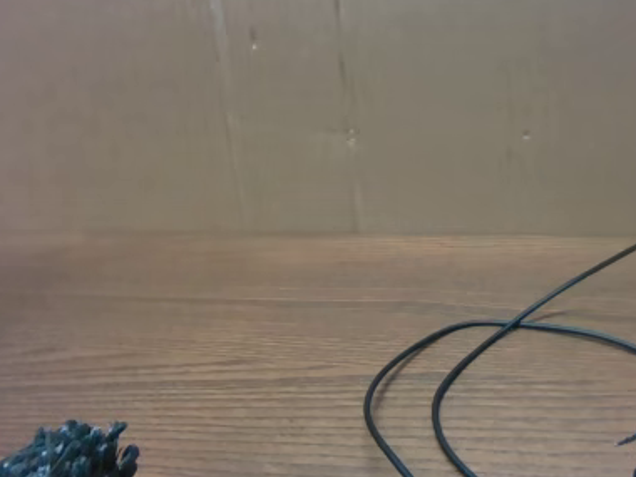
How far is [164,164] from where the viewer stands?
712 millimetres

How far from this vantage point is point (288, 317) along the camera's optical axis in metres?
0.506

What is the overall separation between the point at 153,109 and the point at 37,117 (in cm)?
16.9

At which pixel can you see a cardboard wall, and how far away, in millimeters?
(352, 91), 603 millimeters

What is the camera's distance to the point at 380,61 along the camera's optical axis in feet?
1.904

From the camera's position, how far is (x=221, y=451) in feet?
1.184

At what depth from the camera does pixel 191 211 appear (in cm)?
72.7

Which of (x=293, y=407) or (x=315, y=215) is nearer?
(x=293, y=407)

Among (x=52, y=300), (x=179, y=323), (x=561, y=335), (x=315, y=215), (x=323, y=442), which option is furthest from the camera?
(x=315, y=215)

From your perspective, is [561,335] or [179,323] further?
[179,323]

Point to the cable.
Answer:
(514, 323)

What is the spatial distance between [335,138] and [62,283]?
13.65 inches

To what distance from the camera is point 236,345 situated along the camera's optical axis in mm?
473

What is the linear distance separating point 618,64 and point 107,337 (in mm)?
552

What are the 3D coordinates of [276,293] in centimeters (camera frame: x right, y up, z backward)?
(-3.9, -5.5, -55.1)

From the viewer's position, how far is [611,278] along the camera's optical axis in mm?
490

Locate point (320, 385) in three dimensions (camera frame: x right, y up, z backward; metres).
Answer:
(0.003, -0.111, -0.408)

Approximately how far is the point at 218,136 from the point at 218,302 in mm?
223

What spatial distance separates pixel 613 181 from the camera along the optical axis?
550 millimetres
